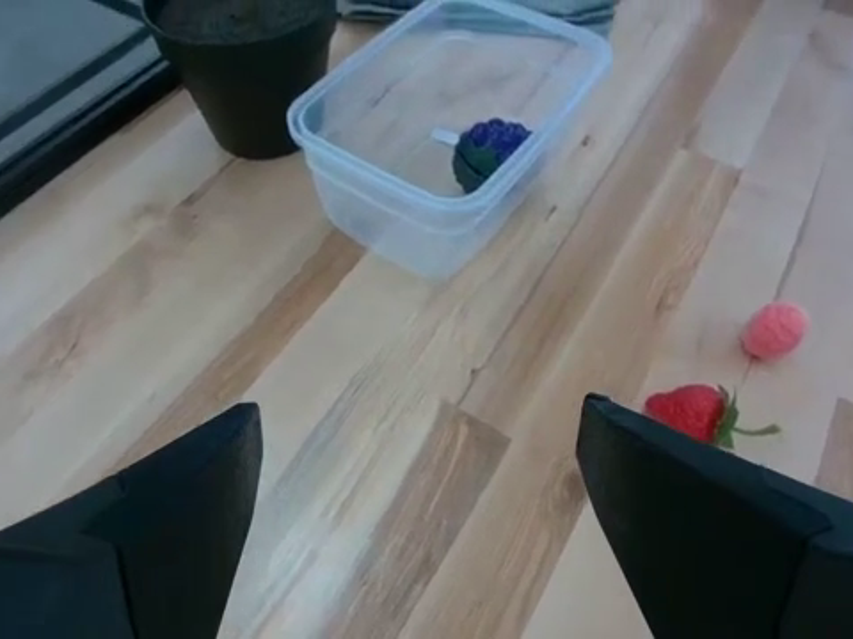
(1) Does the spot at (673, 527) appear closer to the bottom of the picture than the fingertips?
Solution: Yes
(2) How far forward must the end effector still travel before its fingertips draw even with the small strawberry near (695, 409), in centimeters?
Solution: Roughly 15 cm
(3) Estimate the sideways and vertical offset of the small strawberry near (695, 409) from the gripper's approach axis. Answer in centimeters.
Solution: Right: 15 cm, then down: 8 cm
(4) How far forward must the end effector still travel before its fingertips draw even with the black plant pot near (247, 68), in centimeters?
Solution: Roughly 27 cm
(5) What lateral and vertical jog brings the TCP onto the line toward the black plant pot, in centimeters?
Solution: Left: 8 cm, then up: 8 cm
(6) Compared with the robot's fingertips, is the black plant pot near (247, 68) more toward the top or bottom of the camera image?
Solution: Top
